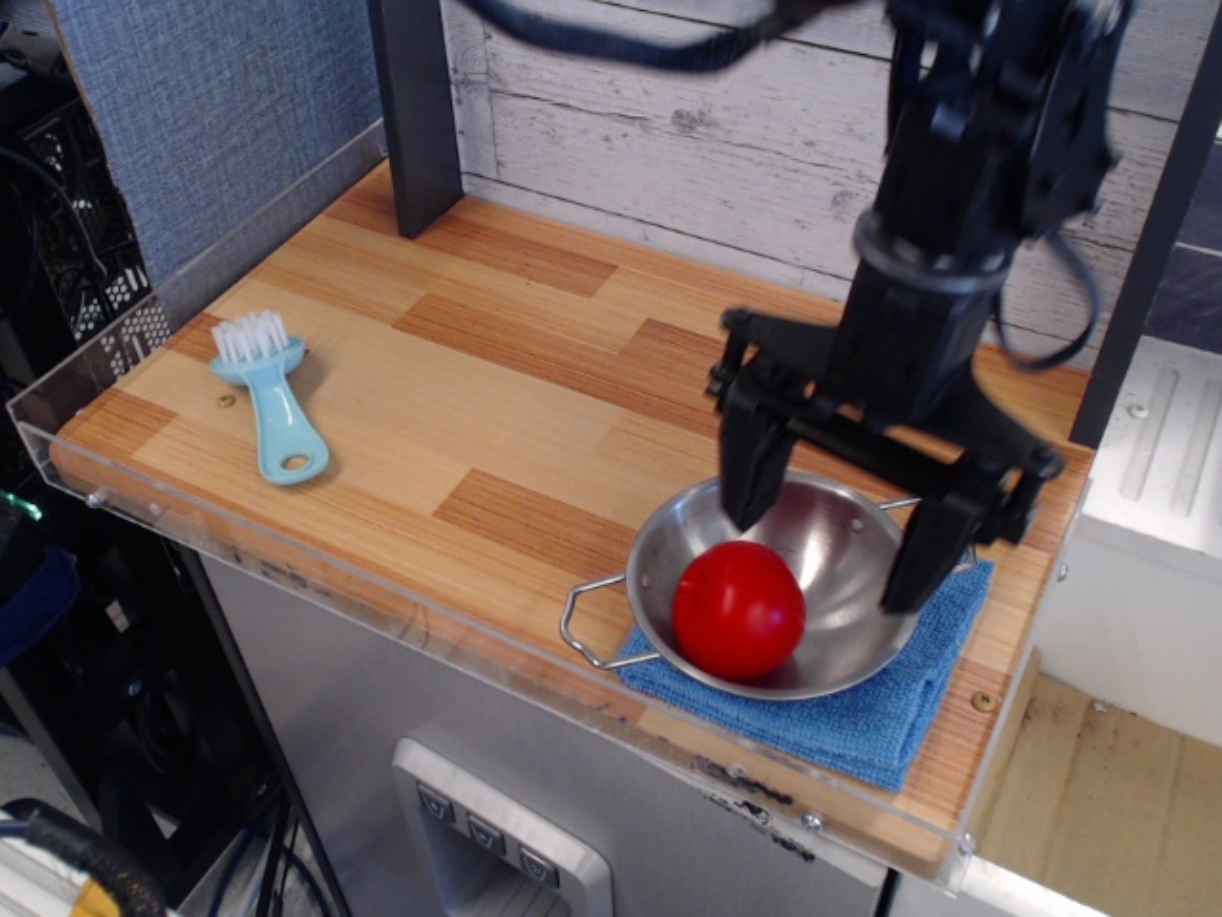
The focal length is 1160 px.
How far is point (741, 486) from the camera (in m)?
0.355
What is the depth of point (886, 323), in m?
0.301
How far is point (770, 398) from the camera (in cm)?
34.1
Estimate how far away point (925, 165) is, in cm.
27.5
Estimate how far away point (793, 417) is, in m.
0.342
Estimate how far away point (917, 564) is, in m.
0.329
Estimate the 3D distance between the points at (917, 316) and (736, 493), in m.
0.089
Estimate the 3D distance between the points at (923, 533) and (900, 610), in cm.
3.2
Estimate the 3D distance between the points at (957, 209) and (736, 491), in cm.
11.8
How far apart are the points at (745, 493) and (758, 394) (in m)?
0.035
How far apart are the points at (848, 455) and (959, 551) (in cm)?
4.1
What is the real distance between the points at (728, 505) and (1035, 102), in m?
0.146
